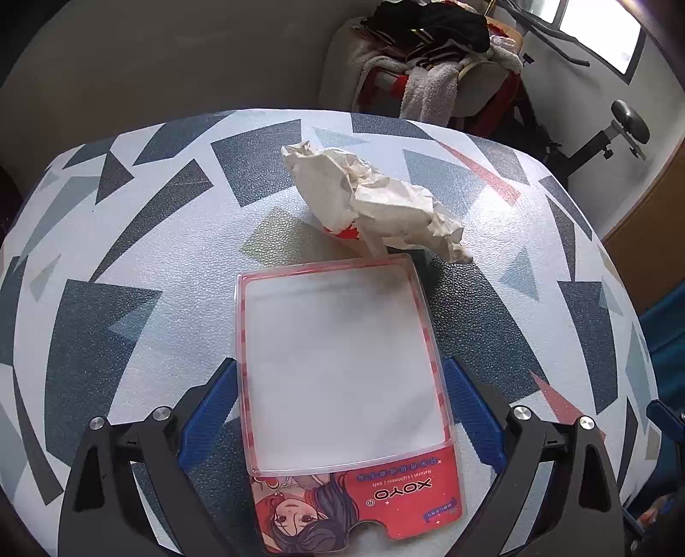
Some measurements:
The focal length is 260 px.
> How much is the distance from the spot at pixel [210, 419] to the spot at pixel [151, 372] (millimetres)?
72 millimetres
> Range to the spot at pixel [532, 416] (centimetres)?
6.2 centimetres
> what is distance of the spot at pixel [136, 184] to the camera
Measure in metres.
0.193 metres
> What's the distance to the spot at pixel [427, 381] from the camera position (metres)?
0.128 metres
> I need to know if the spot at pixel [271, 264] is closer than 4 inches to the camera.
no
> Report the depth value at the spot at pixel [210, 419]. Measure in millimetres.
81 millimetres
